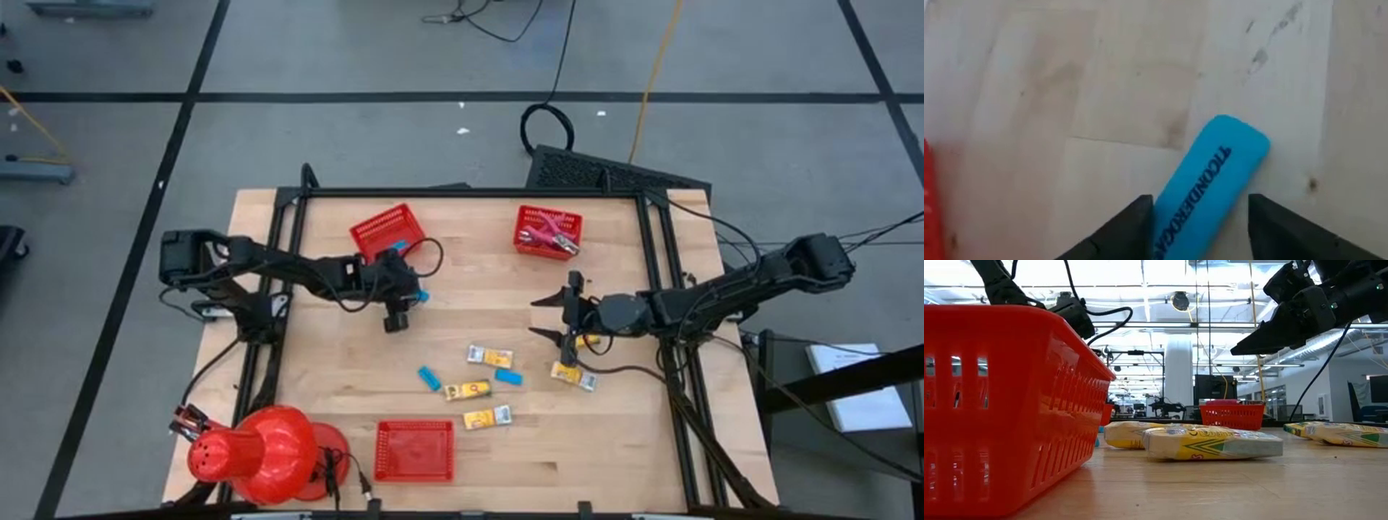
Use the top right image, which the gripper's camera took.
Taking depth into account, the spot at [1301, 87] and the light-blue block @ [1207, 201] are 4.9 centimeters apart.
Taking depth into account, the spot at [1093, 183] and the spot at [925, 87] are 8.8 centimeters apart.
Taking depth into account, the spot at [1329, 214] and the spot at [1200, 242] are 4.0 centimeters apart.
Taking depth into account, the spot at [931, 254] and the spot at [1104, 191] are 6.9 centimeters apart.
